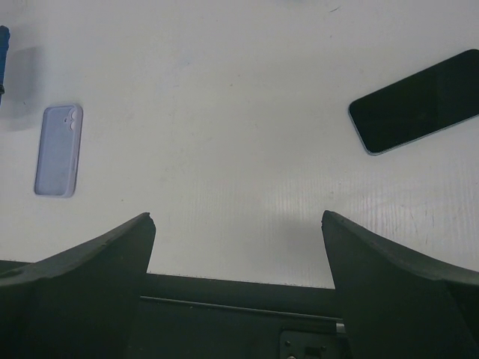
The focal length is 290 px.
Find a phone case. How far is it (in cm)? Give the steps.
Location: (55, 179)
Endpoints: (53, 196), (63, 106)
Size in pixels = √((63 - 53)² + (196 - 106)²) = 91 px
Physical size ≈ 15.3 cm
Distance = focal length × physical size / size in pixels = 290 × 15.3 / 91 = 48.8 cm
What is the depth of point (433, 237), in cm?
31.7
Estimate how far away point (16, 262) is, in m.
0.47
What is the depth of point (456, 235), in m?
0.31
